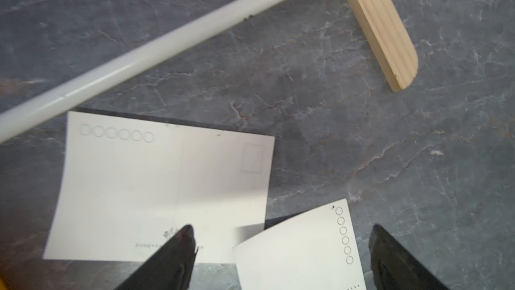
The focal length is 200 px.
Getting the TCP in line with the white rod @ (47, 105) takes 14.3 cm left and 4.4 cm up.
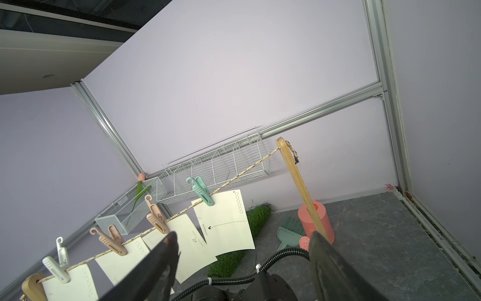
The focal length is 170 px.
Getting the TCP in line with the tan clothespin @ (112, 242) takes 23.8 cm left and 19.7 cm down.
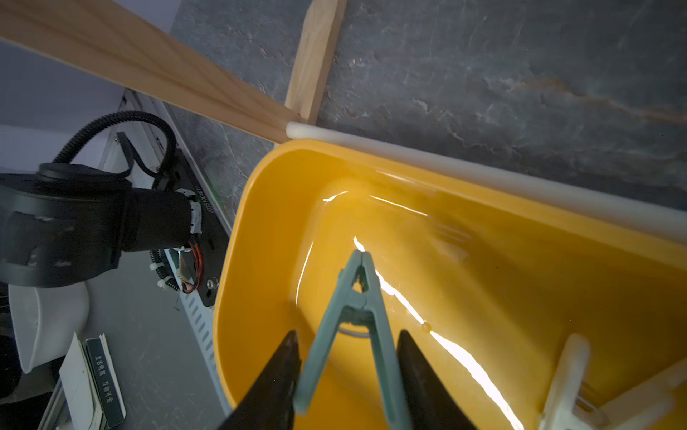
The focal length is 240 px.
Getting the TCP in line with the teal clothespin @ (356, 308) takes 0.3 cm right and 1.9 cm up.
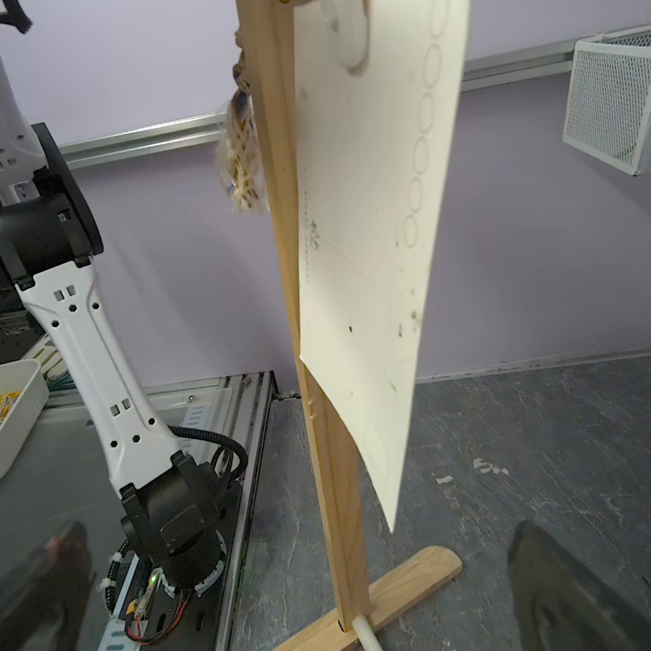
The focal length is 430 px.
Getting the TCP in line with the white rod @ (365, 632) takes 5.8 cm right and 30.3 cm down.
